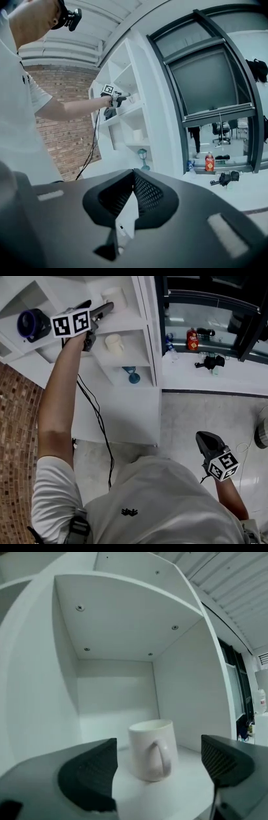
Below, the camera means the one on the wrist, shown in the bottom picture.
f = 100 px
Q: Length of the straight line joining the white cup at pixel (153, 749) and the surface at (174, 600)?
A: That's roughly 9.3 inches.
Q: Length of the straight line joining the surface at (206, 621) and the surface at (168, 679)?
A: That's roughly 6.9 inches.
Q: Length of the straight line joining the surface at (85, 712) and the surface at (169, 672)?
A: That's roughly 10.4 inches.
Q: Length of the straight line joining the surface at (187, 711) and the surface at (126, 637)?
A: That's roughly 8.9 inches.
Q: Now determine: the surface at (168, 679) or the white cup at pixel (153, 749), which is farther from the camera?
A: Farther: the surface at (168, 679)
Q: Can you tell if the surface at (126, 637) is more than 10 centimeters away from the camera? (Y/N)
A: Y.
